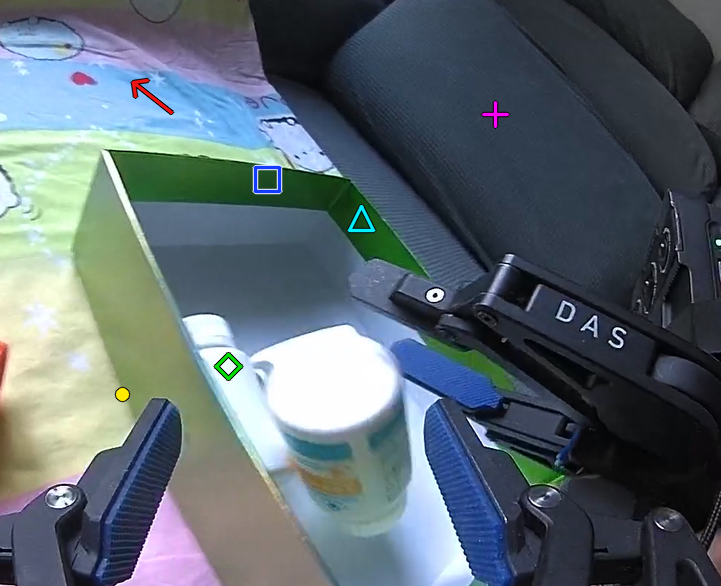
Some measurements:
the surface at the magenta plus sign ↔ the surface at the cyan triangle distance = 18.0 inches
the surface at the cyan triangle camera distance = 13.5 inches
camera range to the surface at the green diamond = 7.6 inches
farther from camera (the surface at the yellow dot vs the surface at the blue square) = the surface at the blue square
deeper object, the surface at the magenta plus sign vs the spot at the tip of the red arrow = the surface at the magenta plus sign
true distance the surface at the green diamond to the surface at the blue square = 5.6 inches
